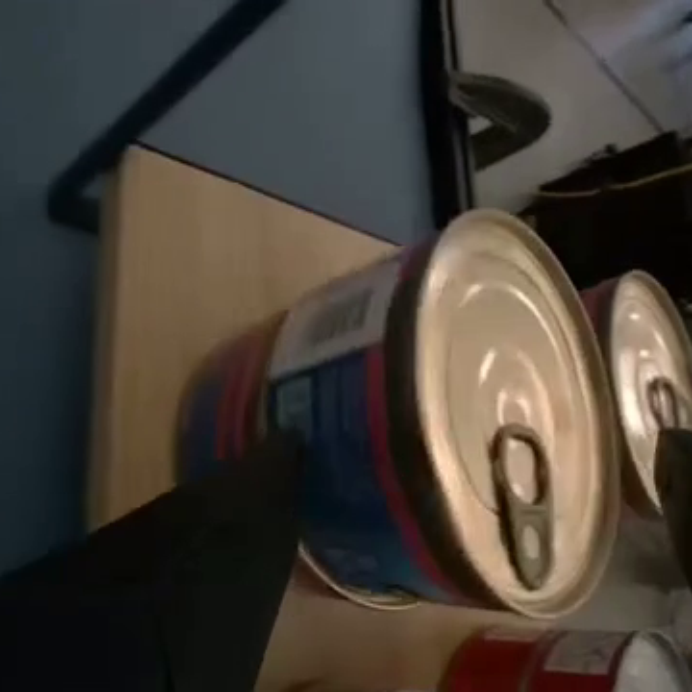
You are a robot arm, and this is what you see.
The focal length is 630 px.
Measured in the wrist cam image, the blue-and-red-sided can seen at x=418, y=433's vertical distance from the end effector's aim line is 0.2 cm up.
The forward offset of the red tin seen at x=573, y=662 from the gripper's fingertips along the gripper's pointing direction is 5.7 cm.
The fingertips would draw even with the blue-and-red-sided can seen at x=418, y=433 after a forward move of 0.5 cm.
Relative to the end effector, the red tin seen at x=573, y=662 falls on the right.
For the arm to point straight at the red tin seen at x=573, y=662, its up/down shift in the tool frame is 10.9 cm down.
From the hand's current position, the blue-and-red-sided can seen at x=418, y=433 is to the left.
